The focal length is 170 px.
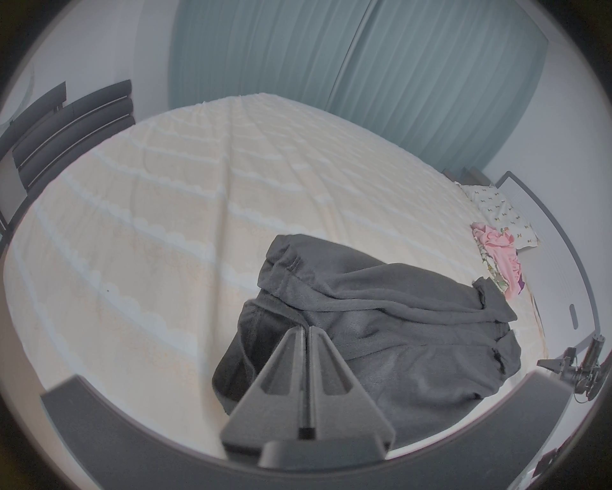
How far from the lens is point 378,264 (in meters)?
0.175

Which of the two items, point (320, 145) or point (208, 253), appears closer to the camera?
point (208, 253)

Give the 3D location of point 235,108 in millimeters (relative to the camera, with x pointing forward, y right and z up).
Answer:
(448, -241, 477)

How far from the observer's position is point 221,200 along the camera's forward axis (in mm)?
186

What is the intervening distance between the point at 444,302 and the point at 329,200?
22.5 centimetres

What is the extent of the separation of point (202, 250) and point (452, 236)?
537 millimetres

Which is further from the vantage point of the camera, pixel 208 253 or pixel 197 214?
pixel 197 214

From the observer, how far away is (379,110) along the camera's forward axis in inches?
40.67

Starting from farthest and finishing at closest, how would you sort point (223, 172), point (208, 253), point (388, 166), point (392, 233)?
1. point (388, 166)
2. point (392, 233)
3. point (223, 172)
4. point (208, 253)

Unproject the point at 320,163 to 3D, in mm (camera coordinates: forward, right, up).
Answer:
(327, 32, 173)

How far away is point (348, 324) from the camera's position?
134mm

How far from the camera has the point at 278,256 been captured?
15.3 cm

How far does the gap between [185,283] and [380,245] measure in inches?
9.47

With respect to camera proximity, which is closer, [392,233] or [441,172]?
[392,233]

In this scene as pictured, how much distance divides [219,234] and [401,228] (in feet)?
0.952

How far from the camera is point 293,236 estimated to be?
167 mm

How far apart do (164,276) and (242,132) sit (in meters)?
0.361

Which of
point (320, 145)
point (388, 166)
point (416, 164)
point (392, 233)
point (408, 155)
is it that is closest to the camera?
point (392, 233)

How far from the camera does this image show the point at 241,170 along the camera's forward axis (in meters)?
0.235

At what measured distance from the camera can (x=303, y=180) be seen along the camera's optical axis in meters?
0.261

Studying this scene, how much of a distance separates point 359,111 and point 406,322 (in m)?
1.519

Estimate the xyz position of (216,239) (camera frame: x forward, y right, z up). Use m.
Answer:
(0.155, -0.089, 0.006)

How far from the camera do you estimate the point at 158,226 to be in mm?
143
